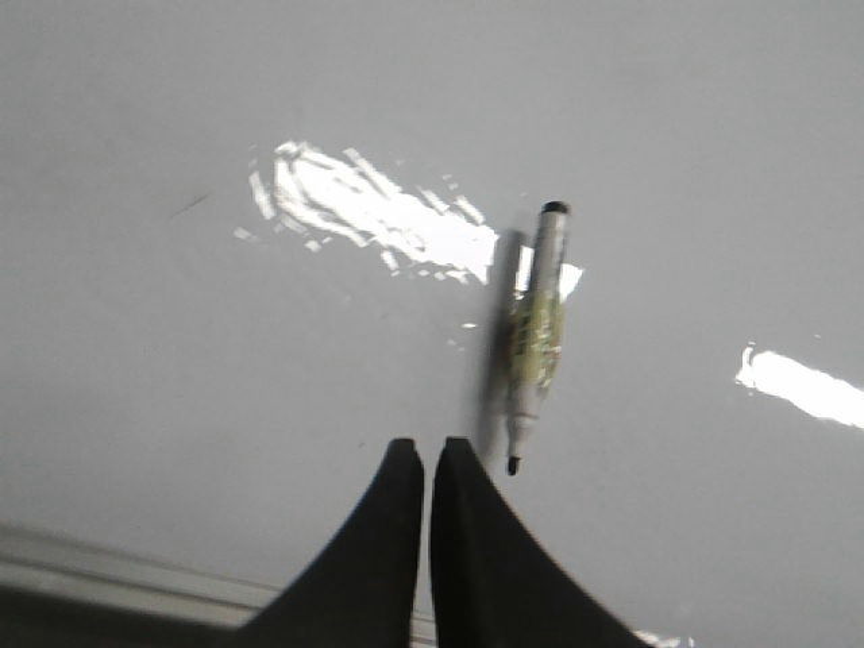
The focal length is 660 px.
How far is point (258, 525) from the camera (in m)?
0.247
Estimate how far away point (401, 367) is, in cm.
28.5
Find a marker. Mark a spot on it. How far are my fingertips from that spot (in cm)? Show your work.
Where the fingertips would meet: pixel (430, 485), depth ≈ 11.6 cm
Marker: pixel (537, 317), depth ≈ 31.0 cm
Ahead = object depth - fingertip depth = 31.0 - 11.6 = 19.4 cm
Right of the fingertips ≈ 4.9 cm
Down from the fingertips ≈ -2.3 cm
Distance = √(ahead² + right² + down²) = √(19.4² + 4.9² + (-2.3)²) = 20.1 cm
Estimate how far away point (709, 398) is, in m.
0.357
